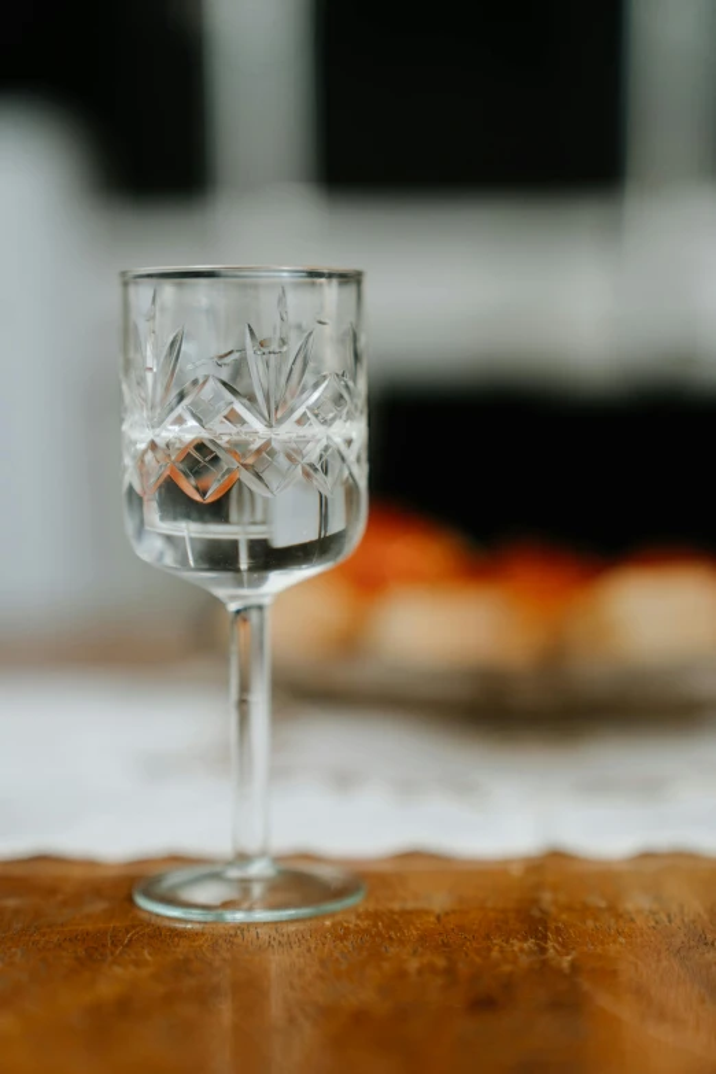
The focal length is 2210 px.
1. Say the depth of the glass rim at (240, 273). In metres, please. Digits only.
0.527
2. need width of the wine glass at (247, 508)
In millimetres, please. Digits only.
57
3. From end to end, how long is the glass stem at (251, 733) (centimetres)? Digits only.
6.6
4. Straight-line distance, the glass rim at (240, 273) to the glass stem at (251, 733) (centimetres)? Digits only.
11.6
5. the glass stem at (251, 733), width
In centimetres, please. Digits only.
1.0
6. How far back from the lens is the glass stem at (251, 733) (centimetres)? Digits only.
55.6
